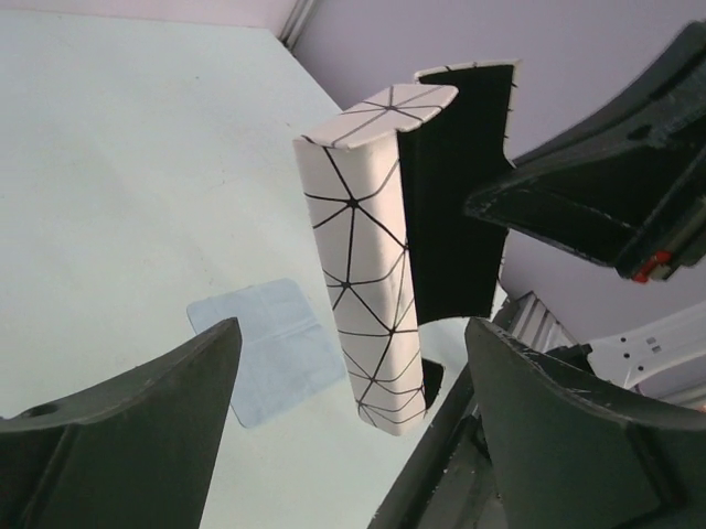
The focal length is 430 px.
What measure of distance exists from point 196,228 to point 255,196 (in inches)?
4.19

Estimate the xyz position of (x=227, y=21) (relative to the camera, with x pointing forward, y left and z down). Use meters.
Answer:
(0.763, 0.230, -0.440)

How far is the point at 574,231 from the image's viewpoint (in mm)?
213

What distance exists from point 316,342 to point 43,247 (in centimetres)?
27.6

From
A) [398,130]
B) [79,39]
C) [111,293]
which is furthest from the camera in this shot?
[79,39]

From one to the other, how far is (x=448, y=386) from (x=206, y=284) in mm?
334

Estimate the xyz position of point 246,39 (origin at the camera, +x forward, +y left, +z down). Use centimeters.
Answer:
(78.0, 20.1, -41.8)

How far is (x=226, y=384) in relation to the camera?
133mm

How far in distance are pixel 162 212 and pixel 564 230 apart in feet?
1.34

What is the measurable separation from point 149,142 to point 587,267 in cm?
72.9

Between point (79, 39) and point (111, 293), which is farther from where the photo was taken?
point (79, 39)

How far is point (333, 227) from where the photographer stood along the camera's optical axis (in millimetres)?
149

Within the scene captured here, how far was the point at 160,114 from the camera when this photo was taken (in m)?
0.55

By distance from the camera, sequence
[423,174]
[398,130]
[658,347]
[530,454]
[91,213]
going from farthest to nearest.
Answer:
[658,347] → [91,213] → [423,174] → [398,130] → [530,454]

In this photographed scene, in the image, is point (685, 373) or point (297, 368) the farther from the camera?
point (685, 373)

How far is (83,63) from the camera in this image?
523 mm

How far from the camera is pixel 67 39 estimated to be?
53.0 centimetres

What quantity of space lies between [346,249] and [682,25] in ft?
2.34

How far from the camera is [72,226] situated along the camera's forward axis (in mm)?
403

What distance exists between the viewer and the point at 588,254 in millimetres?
211

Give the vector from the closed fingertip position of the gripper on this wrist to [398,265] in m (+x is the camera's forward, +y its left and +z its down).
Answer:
(0.008, -0.017, -0.019)

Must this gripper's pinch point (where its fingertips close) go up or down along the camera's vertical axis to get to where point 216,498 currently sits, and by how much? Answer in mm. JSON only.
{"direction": "down", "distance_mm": 169}

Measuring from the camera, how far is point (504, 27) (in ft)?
2.30

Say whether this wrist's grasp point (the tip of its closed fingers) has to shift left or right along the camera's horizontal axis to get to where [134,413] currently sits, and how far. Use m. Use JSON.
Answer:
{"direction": "left", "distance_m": 0.039}

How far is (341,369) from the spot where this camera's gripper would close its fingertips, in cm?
35.1

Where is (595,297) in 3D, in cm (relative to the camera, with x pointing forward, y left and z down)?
(78.4, -43.7, 5.4)

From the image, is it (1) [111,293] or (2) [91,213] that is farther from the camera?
(2) [91,213]
